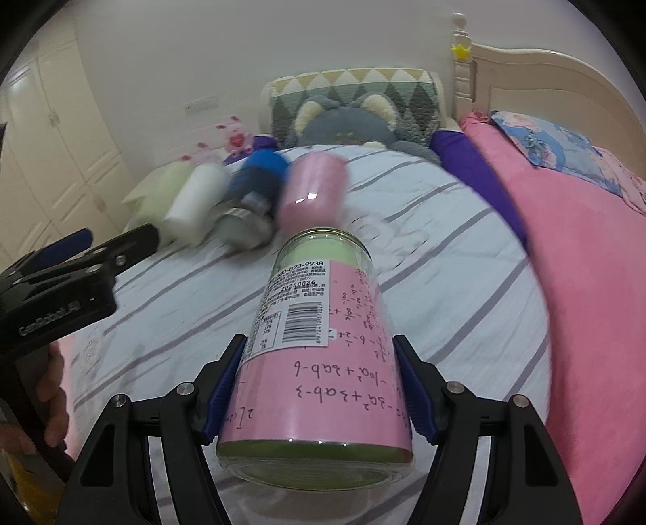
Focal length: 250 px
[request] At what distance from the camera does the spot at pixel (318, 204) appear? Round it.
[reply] About 8 in.
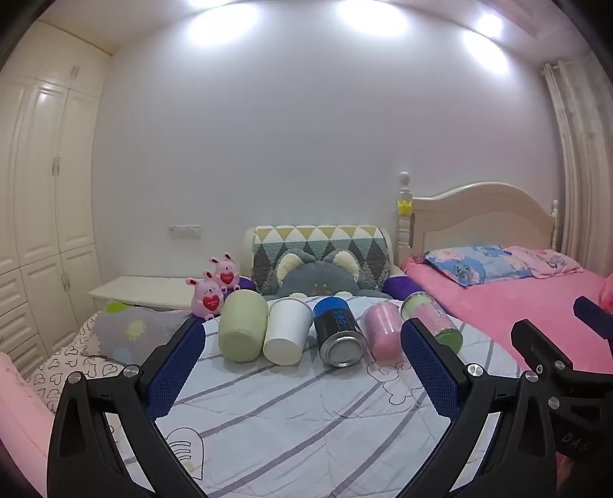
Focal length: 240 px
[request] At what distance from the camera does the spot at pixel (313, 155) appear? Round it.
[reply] About 46 in.
